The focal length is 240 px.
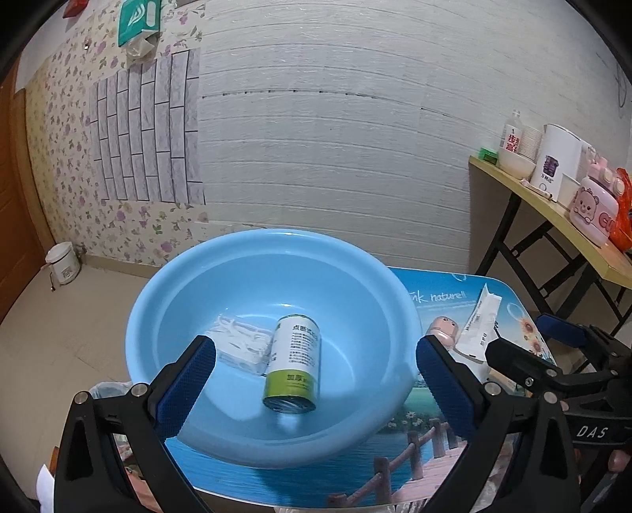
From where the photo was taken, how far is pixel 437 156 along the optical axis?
0.639 metres

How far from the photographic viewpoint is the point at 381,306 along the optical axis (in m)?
0.236

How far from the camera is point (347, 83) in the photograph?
1.775 ft

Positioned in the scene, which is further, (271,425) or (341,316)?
(341,316)

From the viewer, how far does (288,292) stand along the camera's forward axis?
0.305m

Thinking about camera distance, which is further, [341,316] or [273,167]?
[273,167]

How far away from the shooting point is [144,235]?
3.096 feet

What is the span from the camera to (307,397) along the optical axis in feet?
0.592

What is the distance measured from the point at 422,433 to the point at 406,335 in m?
0.119

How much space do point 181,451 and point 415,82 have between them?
35.20 inches

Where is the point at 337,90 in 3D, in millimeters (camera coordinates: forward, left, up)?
(557, -63, 507)

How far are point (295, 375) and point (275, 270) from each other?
5.64 inches

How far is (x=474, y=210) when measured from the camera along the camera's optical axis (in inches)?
28.62

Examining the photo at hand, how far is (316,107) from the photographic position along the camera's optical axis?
597mm

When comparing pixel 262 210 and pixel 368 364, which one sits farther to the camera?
pixel 262 210

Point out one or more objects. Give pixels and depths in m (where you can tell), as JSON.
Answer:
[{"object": "light blue basin", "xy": [355, 284], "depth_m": 0.268}, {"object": "side shelf", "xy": [553, 213]}, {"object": "clear plastic packet", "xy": [240, 347]}]

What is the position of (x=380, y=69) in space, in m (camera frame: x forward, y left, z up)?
(0.499, -0.183, 0.560)

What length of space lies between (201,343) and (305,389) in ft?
0.404
